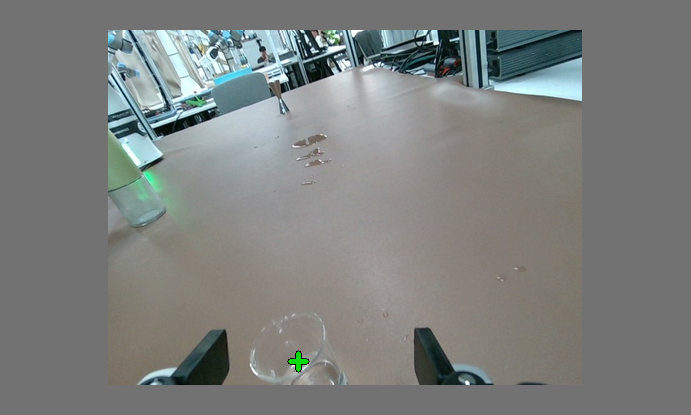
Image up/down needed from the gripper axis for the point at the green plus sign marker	down
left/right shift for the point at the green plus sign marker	left: 2.5 cm
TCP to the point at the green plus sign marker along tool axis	8.2 cm
